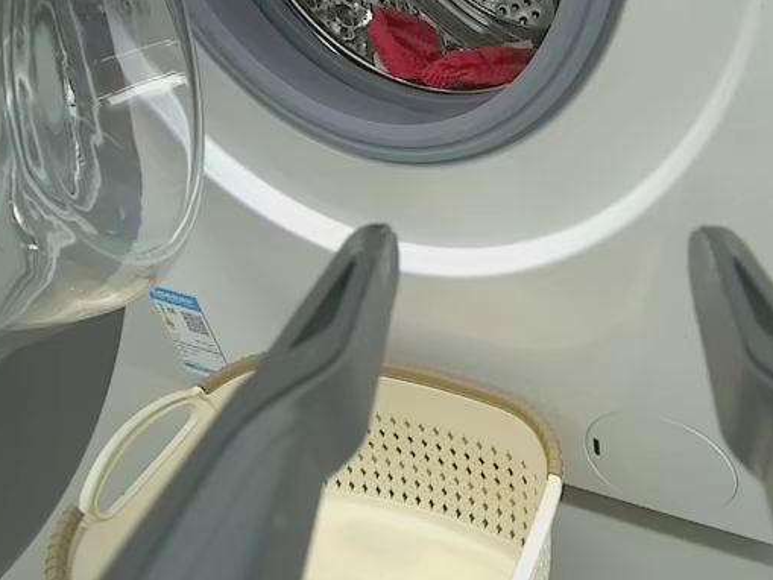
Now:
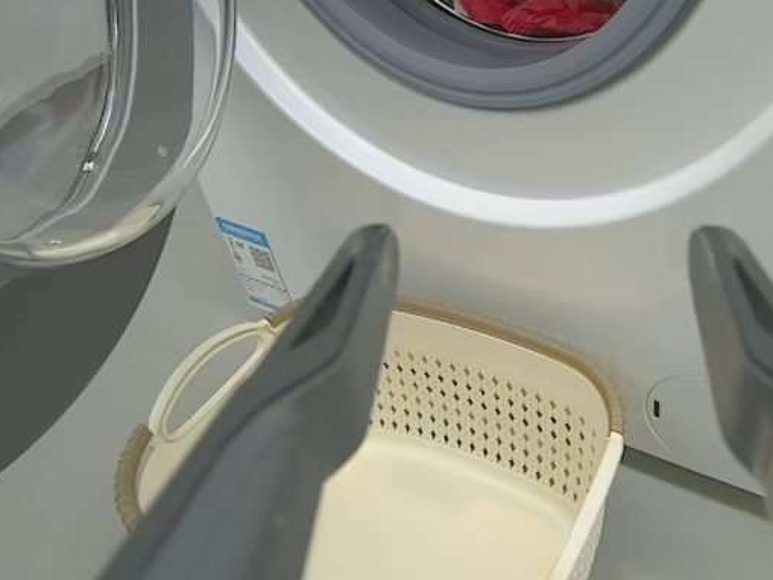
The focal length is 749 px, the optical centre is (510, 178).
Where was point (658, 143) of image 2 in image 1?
[576, 188]
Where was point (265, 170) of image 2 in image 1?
[193, 234]
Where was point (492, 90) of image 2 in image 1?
[414, 145]
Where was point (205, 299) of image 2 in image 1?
[139, 369]
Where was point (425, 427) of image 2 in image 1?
[370, 483]
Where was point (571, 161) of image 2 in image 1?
[495, 210]
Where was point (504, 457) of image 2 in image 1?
[451, 508]
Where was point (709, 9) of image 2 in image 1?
[612, 61]
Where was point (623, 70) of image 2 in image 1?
[537, 121]
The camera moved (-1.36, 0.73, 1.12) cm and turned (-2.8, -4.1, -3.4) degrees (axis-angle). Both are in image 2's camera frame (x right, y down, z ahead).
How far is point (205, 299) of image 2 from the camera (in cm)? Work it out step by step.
Match in image 1: (139, 369)
Lens distortion: small
Corrected for the turn = (139, 369) rotated by (2.8, 4.1, 3.4) degrees = (198, 305)
Disparity in x = 198 - 205 = -7 px, too small to triangulate
Depth: about 75.2 cm
